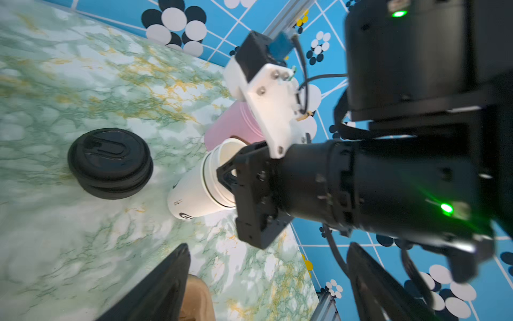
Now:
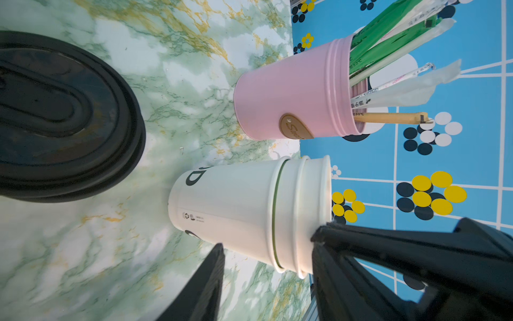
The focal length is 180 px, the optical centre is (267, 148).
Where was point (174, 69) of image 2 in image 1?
[165, 132]
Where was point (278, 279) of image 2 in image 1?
[272, 270]
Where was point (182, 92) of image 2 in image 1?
[171, 143]
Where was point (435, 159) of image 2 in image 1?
hidden
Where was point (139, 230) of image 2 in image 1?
[154, 218]
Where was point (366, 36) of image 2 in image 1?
hidden
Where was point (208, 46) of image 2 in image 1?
[183, 117]
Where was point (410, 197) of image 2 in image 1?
hidden
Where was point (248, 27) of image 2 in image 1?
[207, 102]
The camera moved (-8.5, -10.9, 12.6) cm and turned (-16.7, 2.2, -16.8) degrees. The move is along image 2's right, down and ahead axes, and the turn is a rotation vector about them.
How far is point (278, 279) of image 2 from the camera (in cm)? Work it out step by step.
Match in image 1: (272, 270)
Lens distortion: small, but non-square pixels can throw off triangulation
Depth ≈ 33.9 cm
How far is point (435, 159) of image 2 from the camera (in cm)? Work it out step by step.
Match in image 1: hidden, so can't triangulate
Depth ≈ 32.5 cm
